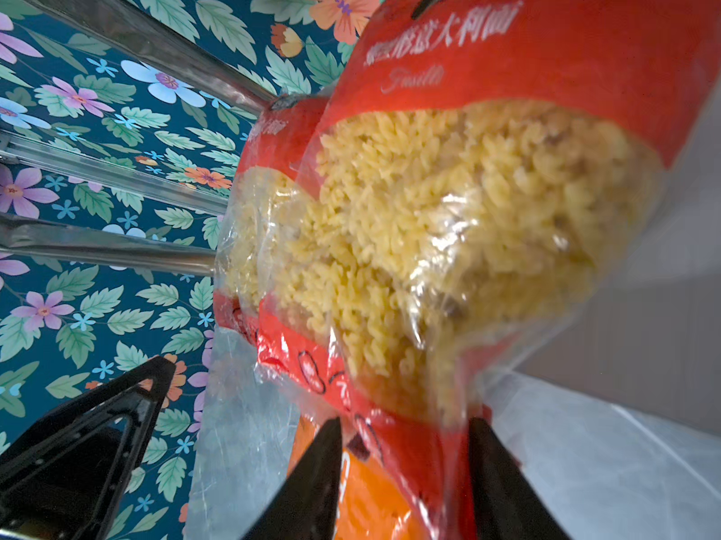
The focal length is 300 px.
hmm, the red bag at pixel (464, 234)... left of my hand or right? right
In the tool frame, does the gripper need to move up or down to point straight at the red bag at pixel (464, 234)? up
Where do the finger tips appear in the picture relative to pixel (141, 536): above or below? above
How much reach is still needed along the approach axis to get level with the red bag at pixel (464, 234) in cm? 2.7
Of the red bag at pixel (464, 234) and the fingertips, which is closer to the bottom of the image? the fingertips
